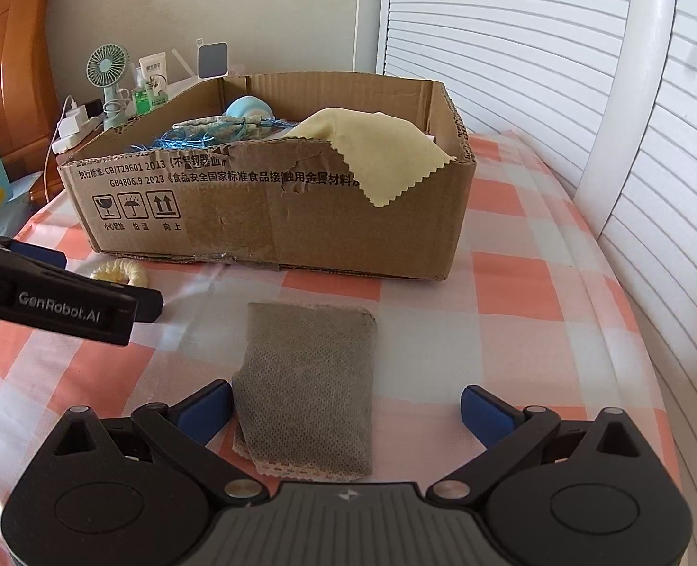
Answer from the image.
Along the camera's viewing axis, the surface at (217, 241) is 193 mm out.
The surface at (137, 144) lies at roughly 239 mm from the camera.
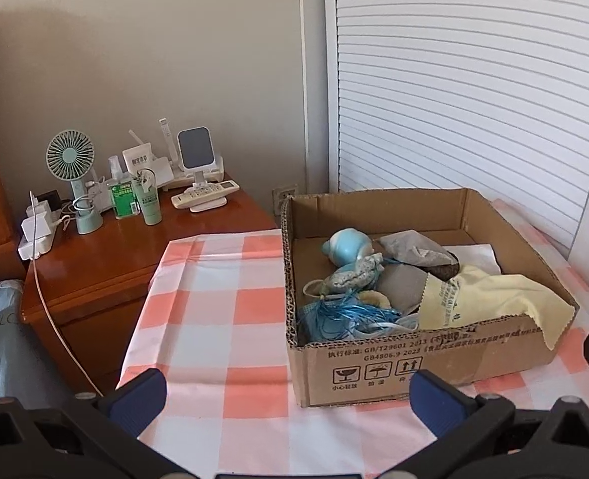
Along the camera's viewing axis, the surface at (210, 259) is 469 mm out.
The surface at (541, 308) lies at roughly 237 mm from the camera.
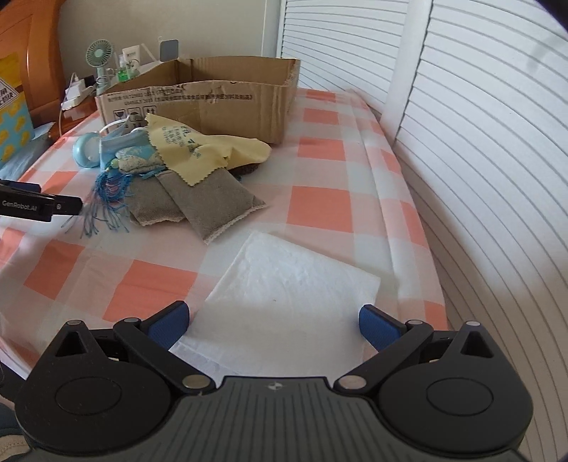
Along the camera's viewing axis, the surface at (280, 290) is 169 mm out.
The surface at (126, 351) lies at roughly 77 mm from the camera.
